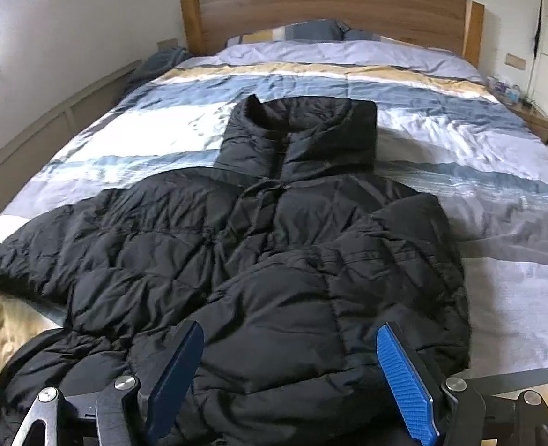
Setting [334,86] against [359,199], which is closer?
[359,199]

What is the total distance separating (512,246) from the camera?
334 millimetres

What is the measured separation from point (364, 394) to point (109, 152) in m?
0.82

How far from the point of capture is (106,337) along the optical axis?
261mm

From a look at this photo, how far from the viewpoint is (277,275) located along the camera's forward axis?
24.4 cm

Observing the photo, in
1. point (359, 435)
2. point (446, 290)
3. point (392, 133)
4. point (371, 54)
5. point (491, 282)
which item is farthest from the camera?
point (371, 54)

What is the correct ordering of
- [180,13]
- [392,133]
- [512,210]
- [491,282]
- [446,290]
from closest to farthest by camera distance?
[446,290], [491,282], [512,210], [392,133], [180,13]

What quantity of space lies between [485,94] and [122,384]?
1.43 meters

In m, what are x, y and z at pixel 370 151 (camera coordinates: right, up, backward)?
(0.169, 0.129, -0.479)

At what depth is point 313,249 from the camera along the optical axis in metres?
0.27

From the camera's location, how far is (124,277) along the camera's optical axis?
1.031ft

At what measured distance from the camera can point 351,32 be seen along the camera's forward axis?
137.3cm

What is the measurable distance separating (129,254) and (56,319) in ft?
0.54

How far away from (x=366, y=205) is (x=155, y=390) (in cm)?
33.4

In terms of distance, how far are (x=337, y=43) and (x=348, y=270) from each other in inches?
55.63

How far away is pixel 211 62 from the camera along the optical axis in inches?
54.12

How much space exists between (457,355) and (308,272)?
0.502 feet

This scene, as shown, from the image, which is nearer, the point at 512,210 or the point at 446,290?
the point at 446,290

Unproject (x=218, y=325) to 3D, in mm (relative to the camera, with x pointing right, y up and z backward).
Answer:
(-49, -88, -235)

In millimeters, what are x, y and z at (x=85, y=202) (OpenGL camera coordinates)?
(-347, 44, -449)

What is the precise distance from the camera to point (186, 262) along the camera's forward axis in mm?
351

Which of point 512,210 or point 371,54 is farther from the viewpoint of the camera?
point 371,54

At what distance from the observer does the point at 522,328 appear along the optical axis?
24.4cm
